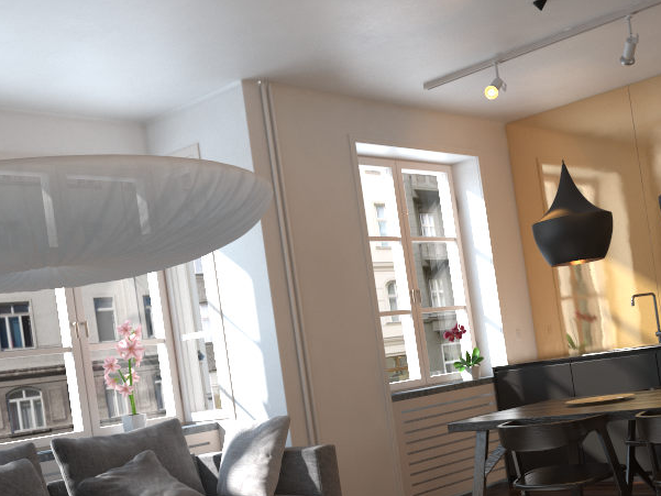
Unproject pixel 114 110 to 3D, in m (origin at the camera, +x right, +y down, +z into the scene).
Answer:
(-1.32, -0.83, 6.08)

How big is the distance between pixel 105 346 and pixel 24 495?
1.57m

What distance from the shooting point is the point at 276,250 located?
19.0 feet

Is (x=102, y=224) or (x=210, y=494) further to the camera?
(x=210, y=494)

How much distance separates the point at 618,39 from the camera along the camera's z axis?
20.0 feet

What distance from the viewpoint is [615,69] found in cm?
677

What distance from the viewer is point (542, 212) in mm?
7688

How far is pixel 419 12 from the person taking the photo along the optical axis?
5.14 metres

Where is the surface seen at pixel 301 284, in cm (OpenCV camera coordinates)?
(-17, 22, 588)

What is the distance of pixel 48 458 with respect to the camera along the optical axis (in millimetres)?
5120

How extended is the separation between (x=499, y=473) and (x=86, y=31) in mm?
4246

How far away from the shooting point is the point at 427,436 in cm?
648

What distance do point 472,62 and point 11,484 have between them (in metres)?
3.66

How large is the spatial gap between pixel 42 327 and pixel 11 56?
164ft

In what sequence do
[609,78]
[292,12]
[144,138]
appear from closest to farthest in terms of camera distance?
[292,12] → [144,138] → [609,78]

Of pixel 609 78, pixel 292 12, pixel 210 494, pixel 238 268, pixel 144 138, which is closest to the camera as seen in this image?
pixel 292 12

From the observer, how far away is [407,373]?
2029 inches

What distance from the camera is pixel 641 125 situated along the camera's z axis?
23.5 feet

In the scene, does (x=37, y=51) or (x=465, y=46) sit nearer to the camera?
(x=37, y=51)

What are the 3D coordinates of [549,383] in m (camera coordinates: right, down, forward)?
(1.56, 0.96, 6.84)

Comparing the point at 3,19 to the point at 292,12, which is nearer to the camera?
the point at 3,19

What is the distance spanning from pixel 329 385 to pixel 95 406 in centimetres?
141

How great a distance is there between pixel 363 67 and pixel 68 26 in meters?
1.89
